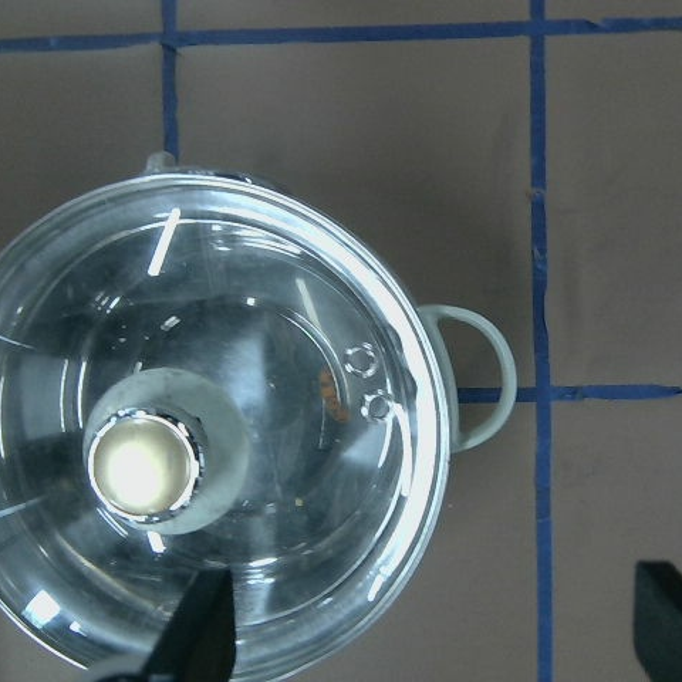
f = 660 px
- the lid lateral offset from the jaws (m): left: 0.09
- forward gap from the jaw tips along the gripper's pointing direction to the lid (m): 0.12
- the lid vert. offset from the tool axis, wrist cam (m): up: 0.03
